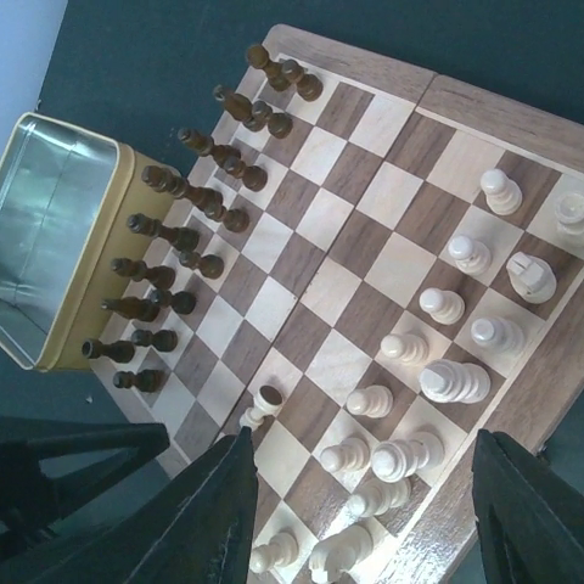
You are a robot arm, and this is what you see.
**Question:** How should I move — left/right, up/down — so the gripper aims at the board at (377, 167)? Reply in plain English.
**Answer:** You point straight at the board after moving 0.9 centimeters right and 1.9 centimeters up.

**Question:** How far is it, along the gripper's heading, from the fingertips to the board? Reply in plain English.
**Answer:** For the fingertips to be even with the board, the arm must advance 19.6 centimeters.

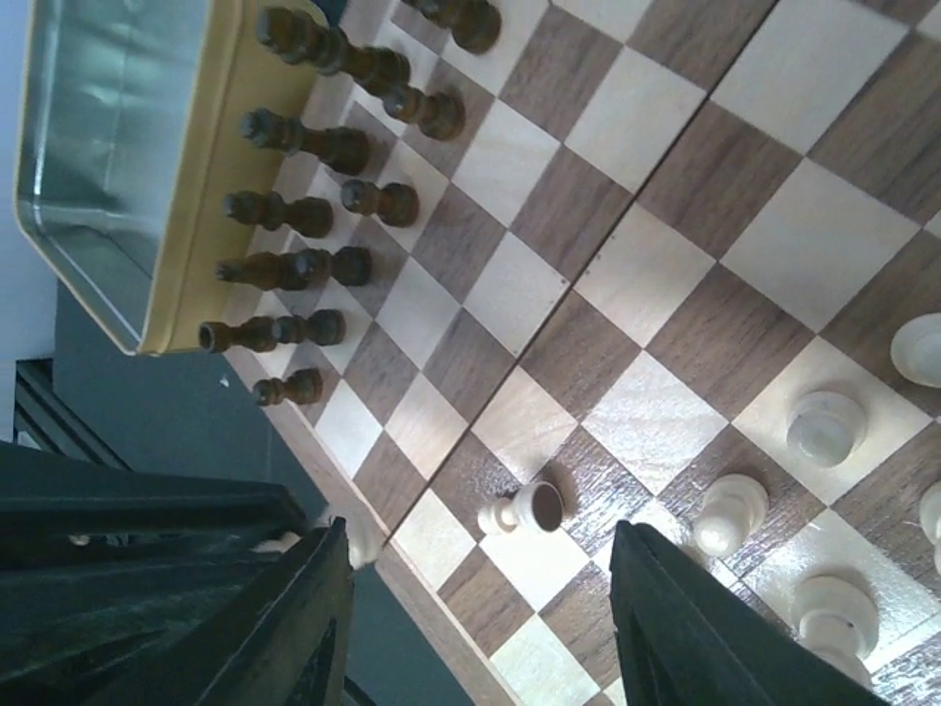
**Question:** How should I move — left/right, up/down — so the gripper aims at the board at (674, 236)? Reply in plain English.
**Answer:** You point straight at the board after moving 5.2 centimeters right and 3.3 centimeters up.

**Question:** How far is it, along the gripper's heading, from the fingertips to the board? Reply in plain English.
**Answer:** For the fingertips to be even with the board, the arm must advance 8.3 centimeters.

